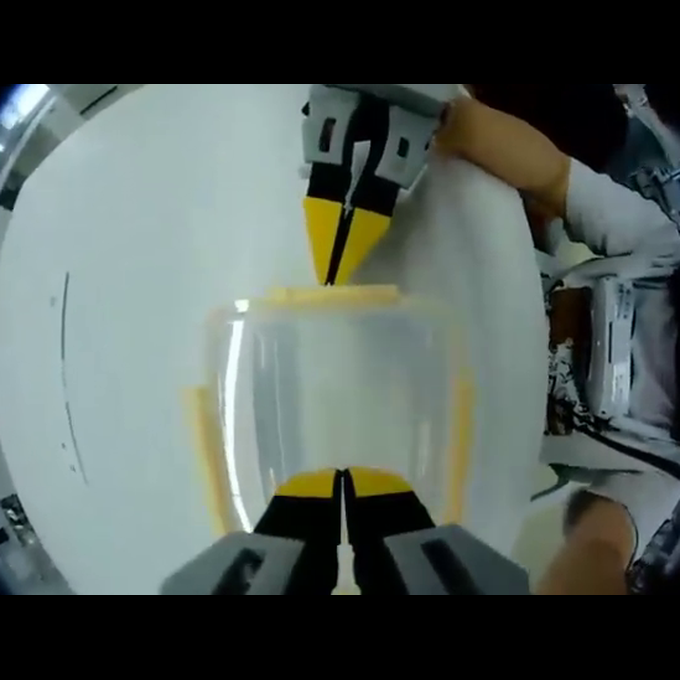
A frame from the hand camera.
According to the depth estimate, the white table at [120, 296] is 193 mm from the camera.
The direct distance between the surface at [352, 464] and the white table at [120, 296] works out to 274 mm.
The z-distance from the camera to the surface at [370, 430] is 197 mm.
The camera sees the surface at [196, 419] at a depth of 187 mm.
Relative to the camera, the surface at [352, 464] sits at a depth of 194 mm.
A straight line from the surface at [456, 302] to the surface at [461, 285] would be 17 mm long.
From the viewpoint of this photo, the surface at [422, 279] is 204 mm away.
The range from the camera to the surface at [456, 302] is 205 mm.
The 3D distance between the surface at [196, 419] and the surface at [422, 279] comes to 222 mm.
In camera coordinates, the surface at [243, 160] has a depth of 204 mm.
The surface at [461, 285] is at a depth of 206 mm.
